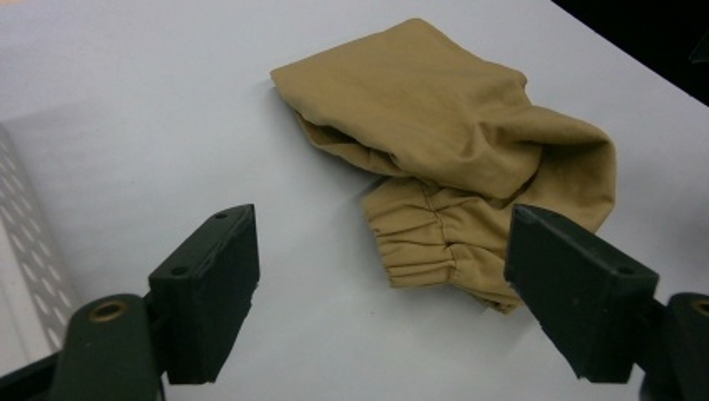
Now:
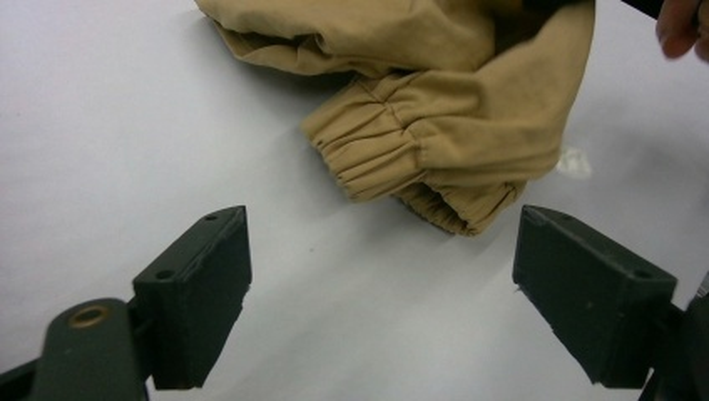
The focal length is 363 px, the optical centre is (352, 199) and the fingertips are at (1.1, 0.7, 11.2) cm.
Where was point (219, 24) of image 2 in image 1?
[300, 114]
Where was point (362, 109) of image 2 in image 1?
[417, 211]
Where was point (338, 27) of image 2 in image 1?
[411, 154]
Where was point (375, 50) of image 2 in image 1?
[439, 176]
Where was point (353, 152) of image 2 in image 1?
[403, 255]
